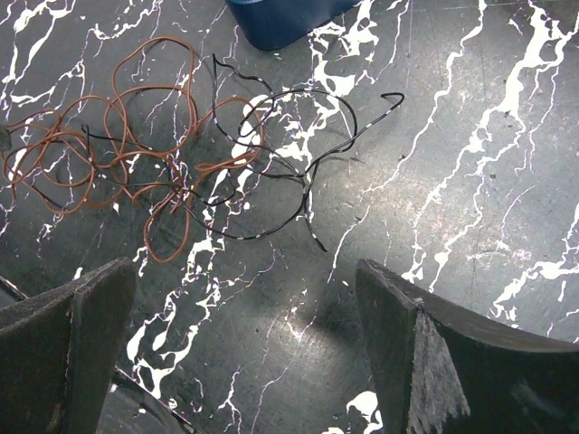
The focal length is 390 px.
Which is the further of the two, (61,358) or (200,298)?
(200,298)

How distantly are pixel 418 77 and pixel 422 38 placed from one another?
0.080 feet

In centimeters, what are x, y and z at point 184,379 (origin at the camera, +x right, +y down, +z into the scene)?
(-7.1, 10.9, 25.7)

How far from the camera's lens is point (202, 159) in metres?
0.27

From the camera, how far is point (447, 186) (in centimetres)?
23.7

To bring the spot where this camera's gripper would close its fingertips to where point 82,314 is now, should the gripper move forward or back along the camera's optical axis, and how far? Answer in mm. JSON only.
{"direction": "back", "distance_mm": 47}

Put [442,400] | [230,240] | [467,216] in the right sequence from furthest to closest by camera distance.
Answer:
1. [230,240]
2. [467,216]
3. [442,400]

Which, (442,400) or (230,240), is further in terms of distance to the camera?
(230,240)

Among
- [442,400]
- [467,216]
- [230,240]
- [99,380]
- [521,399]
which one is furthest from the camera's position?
[230,240]

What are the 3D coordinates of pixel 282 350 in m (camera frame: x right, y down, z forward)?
(-0.005, 0.084, 0.247)

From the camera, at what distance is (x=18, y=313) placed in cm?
8.6

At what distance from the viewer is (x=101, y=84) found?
285 mm

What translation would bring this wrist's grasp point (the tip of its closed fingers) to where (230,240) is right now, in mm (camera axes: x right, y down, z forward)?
(-22, -4, 110)

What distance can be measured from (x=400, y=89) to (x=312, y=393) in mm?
195

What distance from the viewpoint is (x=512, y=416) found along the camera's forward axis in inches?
2.46

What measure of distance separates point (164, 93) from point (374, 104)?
0.14m

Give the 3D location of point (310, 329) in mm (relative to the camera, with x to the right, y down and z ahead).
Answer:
(13, 70, 245)

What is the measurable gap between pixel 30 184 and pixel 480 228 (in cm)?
31.8

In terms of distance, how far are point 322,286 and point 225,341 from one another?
74 mm

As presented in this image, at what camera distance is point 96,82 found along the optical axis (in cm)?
28.6

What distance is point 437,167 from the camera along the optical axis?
9.40 inches

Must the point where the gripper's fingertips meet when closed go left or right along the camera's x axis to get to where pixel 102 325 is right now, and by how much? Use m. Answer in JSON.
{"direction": "left", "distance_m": 0.038}

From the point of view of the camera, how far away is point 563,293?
0.22m

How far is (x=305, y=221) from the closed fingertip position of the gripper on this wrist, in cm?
10.7

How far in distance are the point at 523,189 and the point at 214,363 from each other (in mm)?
214

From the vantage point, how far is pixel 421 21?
24.6cm

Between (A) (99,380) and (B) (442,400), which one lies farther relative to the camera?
(A) (99,380)
